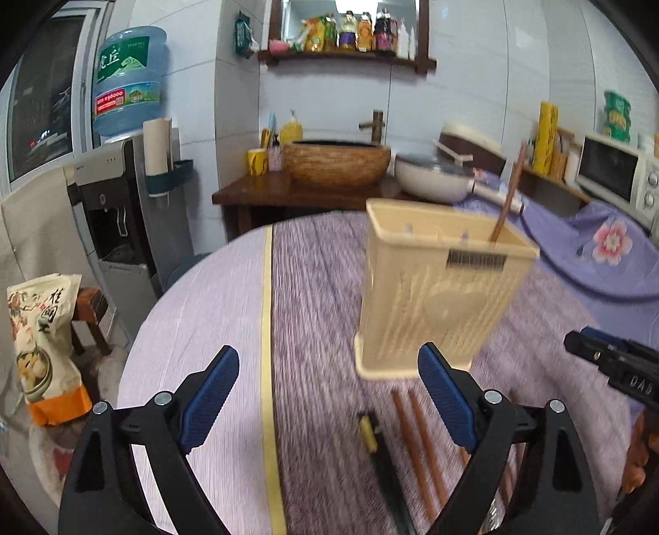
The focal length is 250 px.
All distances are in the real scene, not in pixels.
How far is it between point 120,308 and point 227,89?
97.1 centimetres

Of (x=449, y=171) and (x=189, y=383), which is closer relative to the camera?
(x=189, y=383)

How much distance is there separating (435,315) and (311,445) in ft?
0.488

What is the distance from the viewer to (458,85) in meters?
0.792

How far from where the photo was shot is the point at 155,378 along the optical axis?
210 mm

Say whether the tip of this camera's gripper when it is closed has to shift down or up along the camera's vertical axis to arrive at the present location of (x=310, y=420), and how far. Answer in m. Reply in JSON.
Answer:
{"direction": "down", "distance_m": 0.093}

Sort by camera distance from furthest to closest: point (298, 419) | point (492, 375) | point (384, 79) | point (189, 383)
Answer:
point (384, 79), point (492, 375), point (298, 419), point (189, 383)

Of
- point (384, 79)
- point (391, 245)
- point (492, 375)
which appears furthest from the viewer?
point (384, 79)

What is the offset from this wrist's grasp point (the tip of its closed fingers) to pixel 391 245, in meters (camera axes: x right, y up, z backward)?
(0.038, 0.054, -0.020)

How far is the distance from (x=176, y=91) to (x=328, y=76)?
2.106ft

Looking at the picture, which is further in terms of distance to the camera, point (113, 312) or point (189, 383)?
point (113, 312)

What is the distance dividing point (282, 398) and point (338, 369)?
0.065m

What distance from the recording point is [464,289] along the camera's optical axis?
17.1cm

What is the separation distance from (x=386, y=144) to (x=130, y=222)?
3.486 feet

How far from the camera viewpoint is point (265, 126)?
3.297ft

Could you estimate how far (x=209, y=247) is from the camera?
0.939 m

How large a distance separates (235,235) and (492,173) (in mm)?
1067

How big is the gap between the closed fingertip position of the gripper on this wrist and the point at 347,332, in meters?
0.162

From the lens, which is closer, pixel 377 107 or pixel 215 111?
pixel 215 111

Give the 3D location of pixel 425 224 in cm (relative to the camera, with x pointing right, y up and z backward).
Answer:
(8.6, 4.7, -21.2)

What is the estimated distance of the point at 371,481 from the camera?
0.494ft

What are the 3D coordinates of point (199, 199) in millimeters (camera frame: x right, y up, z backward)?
(-486, 289, -825)

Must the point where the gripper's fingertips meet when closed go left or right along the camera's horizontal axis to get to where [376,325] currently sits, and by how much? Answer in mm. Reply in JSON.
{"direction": "right", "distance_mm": 38}

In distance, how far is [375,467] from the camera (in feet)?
0.525

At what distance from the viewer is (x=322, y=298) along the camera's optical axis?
33.6 cm

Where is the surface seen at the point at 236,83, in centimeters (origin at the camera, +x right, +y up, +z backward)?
(-35.3, 73.5, -70.6)

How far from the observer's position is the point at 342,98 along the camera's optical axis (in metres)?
0.913
